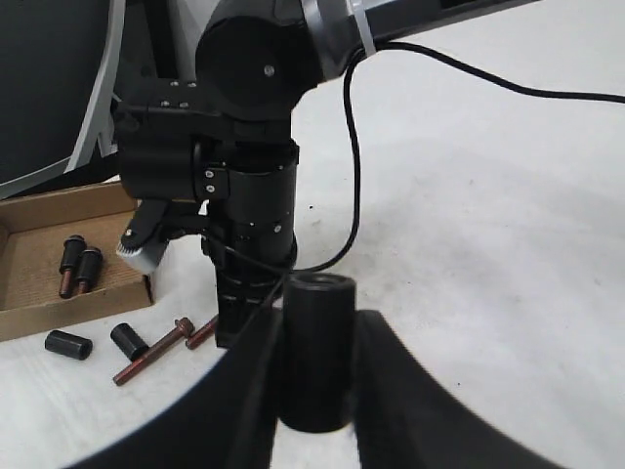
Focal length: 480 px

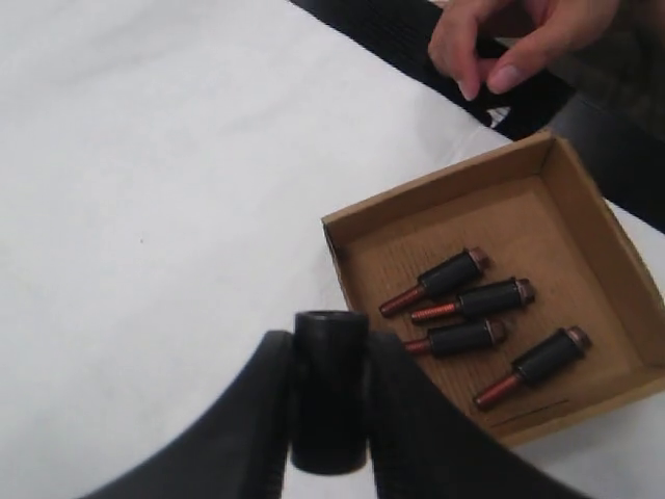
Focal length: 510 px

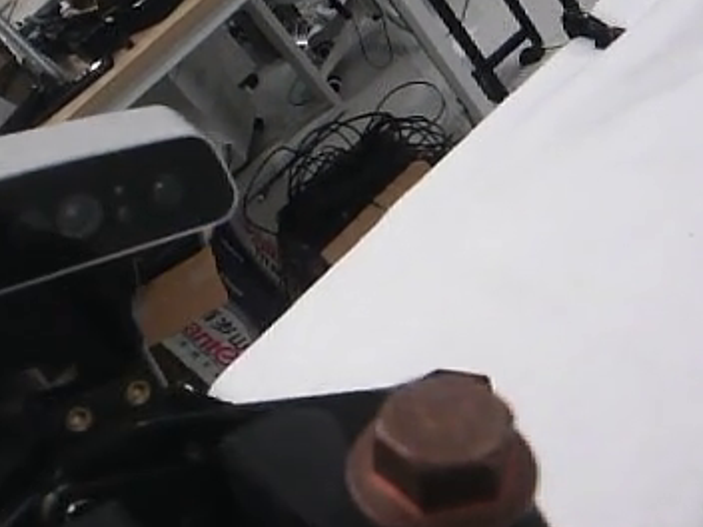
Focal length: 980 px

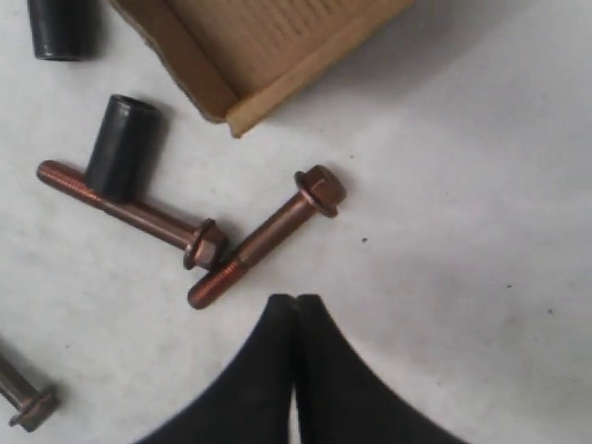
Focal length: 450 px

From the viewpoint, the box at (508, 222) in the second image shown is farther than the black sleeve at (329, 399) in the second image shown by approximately 8.8 inches.
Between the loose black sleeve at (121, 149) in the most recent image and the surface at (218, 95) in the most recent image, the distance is 1.6 inches.
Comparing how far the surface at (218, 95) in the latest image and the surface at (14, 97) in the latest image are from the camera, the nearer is the surface at (218, 95) in the latest image.
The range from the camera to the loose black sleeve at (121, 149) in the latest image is 6.2 inches.
